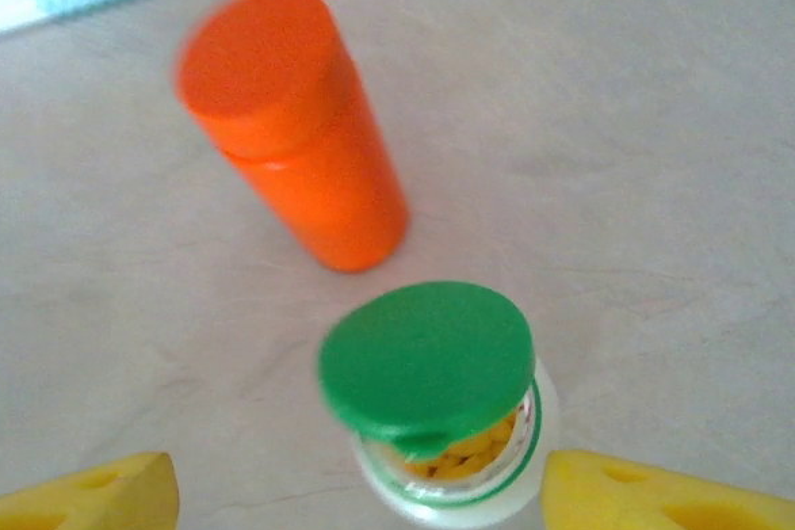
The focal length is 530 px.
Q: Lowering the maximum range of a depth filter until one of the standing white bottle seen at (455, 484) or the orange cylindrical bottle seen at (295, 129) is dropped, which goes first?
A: the orange cylindrical bottle
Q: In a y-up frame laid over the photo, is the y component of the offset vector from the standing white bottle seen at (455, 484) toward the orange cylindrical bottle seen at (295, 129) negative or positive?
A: positive
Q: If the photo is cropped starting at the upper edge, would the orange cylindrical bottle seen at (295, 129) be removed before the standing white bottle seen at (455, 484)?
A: yes
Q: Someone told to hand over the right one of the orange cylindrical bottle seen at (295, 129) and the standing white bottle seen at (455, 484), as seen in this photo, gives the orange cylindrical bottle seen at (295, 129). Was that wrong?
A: yes
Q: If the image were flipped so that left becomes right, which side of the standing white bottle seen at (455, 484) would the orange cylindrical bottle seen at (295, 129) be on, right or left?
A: right
